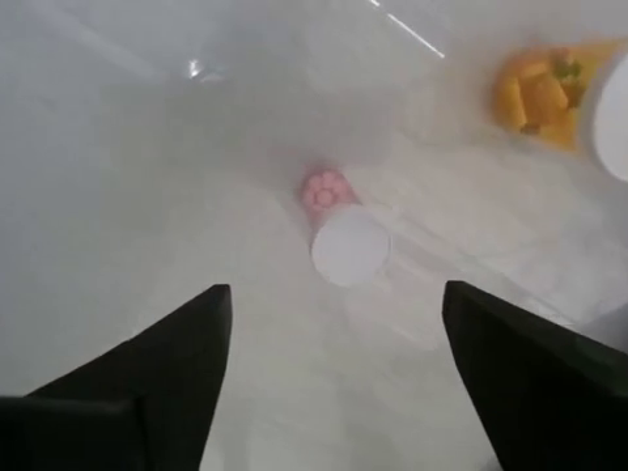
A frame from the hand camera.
The broad white cap near (623, 97) is at a depth of 11.3 centimetres.
The camera depth at the white round cap near (347, 242) is 12.0 centimetres.
The camera is separated from the spot at pixel (588, 212) by 20.0 centimetres.
Of the spot at pixel (113, 194) and the spot at pixel (599, 151), the one nearer the lens is the spot at pixel (599, 151).
